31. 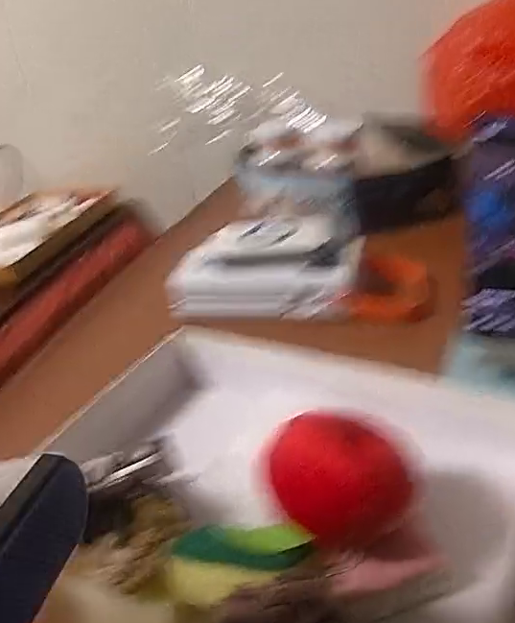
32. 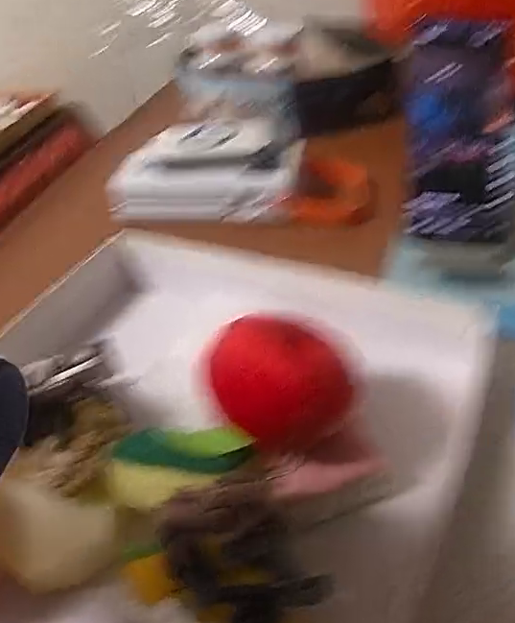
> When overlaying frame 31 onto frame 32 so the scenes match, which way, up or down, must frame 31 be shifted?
Up.
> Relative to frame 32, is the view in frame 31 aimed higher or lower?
Higher.
